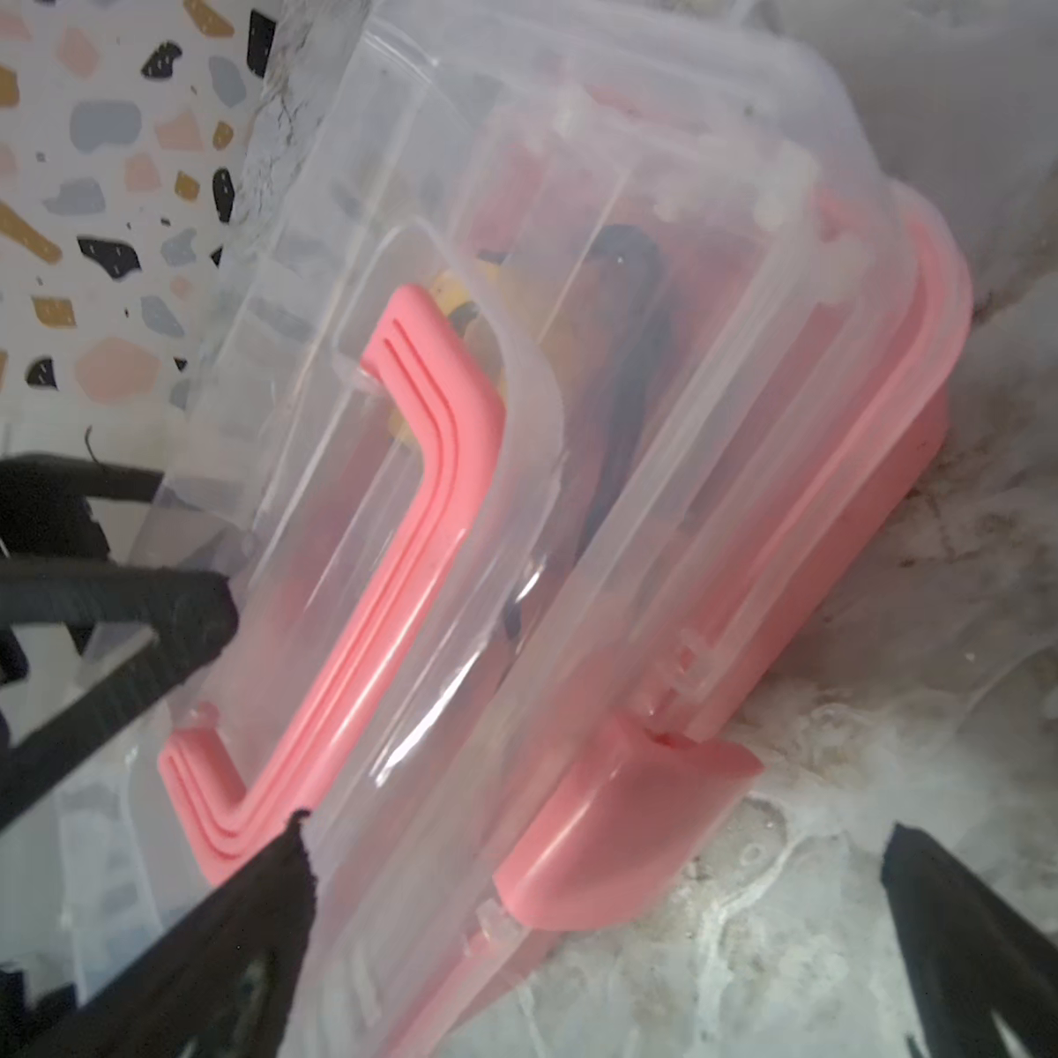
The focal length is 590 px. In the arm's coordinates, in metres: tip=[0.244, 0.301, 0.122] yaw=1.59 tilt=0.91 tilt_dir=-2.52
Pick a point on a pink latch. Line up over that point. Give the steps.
Pink latch: at (416, 358)
Where the gripper would land: (813, 782)
Error right in the image ~ -0.030 m
Error up in the image ~ 0.084 m
Image right, in the arm's axes = (cos(yaw), sin(yaw)) = (cos(1.59), sin(1.59)) = (-0.019, 1.000)
Image up, in the arm's axes = (-sin(yaw), cos(yaw)) = (-1.000, -0.019)
Move = error right * image right + error up * image up = -0.030 * (-0.019, 1.000) + 0.084 * (-1.000, -0.019) = (-0.083, -0.032) m
New position = tip + move = (0.244, 0.301) + (-0.083, -0.032) = (0.161, 0.269) m
Distance to move = sqrt((-0.083)**2 + (-0.032)**2) = 0.089 m
Lined up before moving (within 0.02 m)? 0.089 >= 0.02, so no
